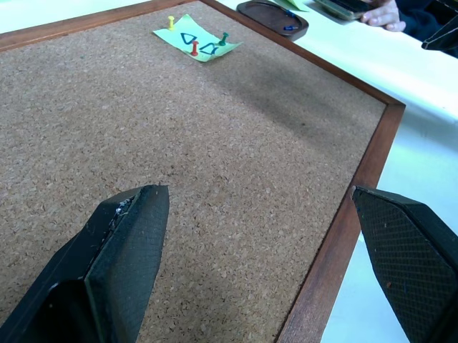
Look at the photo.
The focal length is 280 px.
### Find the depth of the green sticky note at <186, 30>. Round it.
approx. 30 cm

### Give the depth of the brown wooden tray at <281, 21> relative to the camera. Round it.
approx. 39 cm

